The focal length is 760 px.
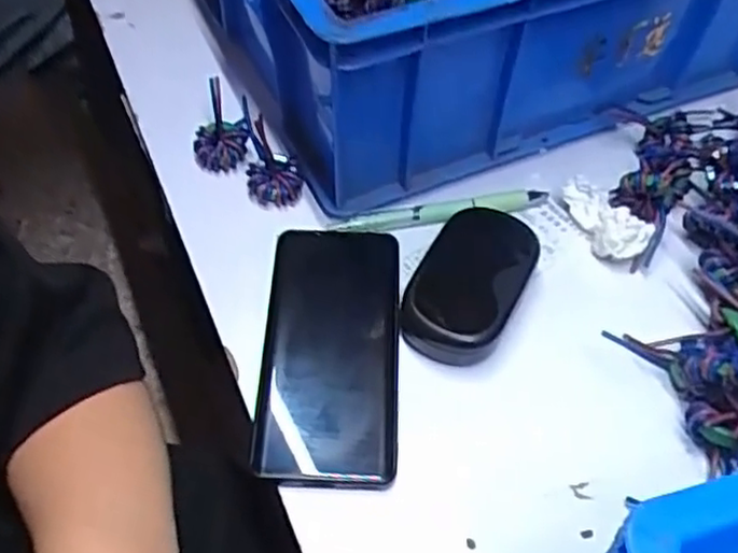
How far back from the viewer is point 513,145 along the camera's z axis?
20.19 inches

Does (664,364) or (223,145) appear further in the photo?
(223,145)

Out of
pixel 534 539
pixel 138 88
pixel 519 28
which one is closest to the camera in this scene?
pixel 534 539

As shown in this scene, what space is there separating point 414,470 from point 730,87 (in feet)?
1.293

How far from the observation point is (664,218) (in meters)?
0.491

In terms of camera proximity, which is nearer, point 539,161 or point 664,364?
point 664,364

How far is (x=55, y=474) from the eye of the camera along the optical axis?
299 mm

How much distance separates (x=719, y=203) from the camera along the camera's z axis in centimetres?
48.8

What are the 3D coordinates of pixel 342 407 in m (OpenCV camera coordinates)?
(-0.015, 0.072, 0.418)

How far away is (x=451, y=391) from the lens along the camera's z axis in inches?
16.85

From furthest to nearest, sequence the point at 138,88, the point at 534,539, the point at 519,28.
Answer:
the point at 138,88, the point at 519,28, the point at 534,539

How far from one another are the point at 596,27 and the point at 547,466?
10.25 inches

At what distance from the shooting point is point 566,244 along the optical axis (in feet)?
1.630

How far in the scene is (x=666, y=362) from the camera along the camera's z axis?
0.437m

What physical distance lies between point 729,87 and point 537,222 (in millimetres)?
207

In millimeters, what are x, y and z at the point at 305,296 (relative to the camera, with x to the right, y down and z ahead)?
(-38, 12, 454)

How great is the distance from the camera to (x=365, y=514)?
1.263ft

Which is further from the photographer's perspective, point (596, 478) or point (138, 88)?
point (138, 88)

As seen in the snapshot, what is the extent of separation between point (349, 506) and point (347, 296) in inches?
5.02

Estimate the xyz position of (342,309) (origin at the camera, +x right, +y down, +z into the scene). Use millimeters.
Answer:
(-16, 20, 454)

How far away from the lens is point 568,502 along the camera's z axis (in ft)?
1.280

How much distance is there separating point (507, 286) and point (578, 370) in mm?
64

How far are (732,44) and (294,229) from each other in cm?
34.3
